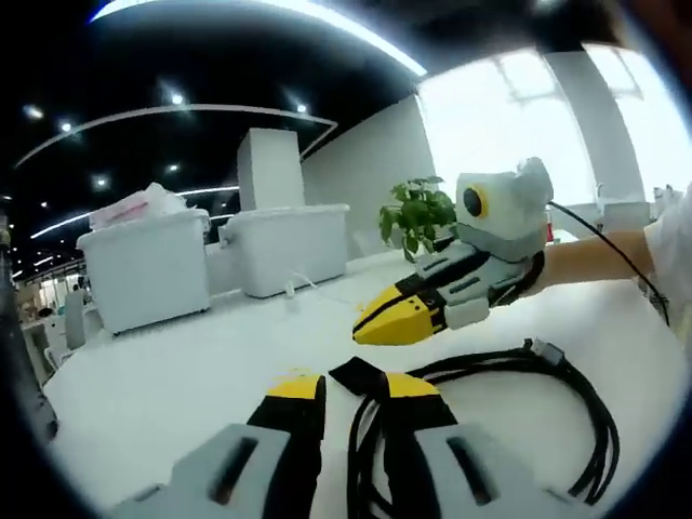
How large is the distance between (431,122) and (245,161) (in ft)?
8.315

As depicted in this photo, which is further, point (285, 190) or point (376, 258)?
point (285, 190)

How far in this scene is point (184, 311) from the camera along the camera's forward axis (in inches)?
19.13

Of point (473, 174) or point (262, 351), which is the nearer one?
point (473, 174)

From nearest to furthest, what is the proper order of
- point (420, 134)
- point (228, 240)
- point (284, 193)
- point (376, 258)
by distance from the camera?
point (228, 240) → point (376, 258) → point (420, 134) → point (284, 193)

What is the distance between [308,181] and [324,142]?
2.961ft

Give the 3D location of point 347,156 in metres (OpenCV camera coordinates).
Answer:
(-0.101, -1.758, 3.453)

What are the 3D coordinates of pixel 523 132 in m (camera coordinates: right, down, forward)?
(1.731, -1.333, 1.538)

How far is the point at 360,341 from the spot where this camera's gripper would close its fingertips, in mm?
35

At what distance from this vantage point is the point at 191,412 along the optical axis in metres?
0.137

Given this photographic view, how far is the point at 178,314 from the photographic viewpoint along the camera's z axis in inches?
18.68

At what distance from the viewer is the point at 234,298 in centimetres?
68.0

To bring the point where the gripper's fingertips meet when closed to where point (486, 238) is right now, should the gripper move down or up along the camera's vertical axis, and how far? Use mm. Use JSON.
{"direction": "up", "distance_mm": 71}

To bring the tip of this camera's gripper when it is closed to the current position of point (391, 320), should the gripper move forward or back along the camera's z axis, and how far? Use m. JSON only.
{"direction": "forward", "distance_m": 0.025}

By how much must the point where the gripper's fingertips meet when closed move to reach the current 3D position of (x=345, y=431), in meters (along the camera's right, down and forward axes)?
(-0.003, 0.066, 0.002)

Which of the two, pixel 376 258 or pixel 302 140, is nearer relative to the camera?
pixel 376 258

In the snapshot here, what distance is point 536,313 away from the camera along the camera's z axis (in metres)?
0.221

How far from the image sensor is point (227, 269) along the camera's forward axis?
81.9 centimetres

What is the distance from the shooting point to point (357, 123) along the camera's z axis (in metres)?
3.194

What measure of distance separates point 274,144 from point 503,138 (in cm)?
290.5

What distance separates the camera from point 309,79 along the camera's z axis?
2049mm

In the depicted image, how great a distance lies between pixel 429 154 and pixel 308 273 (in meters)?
2.418

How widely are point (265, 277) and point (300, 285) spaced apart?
120mm

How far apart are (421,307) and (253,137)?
3.297 m

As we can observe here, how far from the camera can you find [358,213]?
137.11 inches

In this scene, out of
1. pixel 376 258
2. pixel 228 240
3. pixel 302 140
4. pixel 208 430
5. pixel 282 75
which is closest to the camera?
pixel 208 430

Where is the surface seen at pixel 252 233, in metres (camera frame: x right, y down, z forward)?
(-0.275, -0.083, 0.574)
